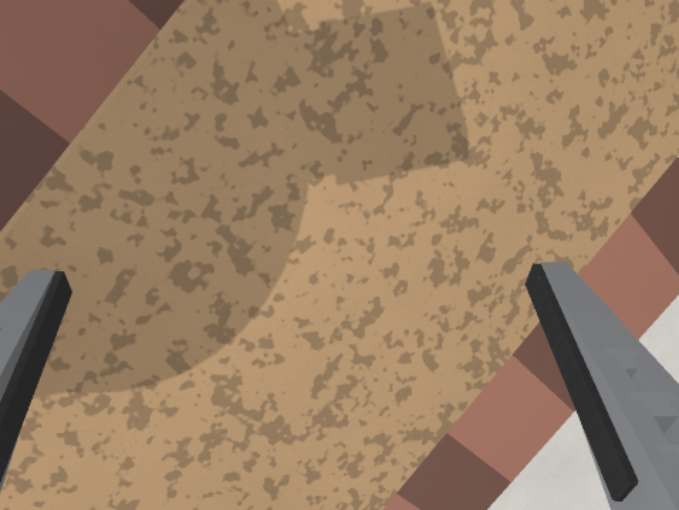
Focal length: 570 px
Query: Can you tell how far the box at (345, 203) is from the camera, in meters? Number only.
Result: 0.11
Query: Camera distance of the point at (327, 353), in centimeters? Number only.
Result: 12
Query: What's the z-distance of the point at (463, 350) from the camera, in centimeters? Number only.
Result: 13
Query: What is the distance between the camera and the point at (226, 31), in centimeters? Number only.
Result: 9
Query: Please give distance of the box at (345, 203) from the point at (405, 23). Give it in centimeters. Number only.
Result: 3
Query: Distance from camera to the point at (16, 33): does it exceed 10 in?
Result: Nope
